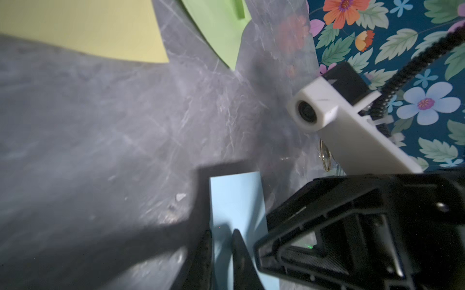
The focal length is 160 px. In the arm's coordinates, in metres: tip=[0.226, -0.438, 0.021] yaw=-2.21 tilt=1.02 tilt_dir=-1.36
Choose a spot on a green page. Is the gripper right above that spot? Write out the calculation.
Green page: at (221, 18)
Where the gripper would land: (225, 237)
Offset right in the image ≈ -0.005 m
Offset up in the image ≈ 0.142 m
Image right, in the arm's axes = (cos(yaw), sin(yaw)) = (cos(-2.21), sin(-2.21)) = (-0.597, -0.803)
Image up, in the arm's axes = (-sin(yaw), cos(yaw)) = (0.803, -0.597)
Move = offset right × image right + offset up × image up = -0.005 × (-0.597, -0.803) + 0.142 × (0.803, -0.597) = (0.117, -0.081) m
New position = tip + move = (0.226, -0.438) + (0.117, -0.081) = (0.343, -0.519) m
Distance to move = √(0.117² + (-0.081)²) = 0.142 m
Lined up (within 0.02 m)? 0.142 ≥ 0.02, so no
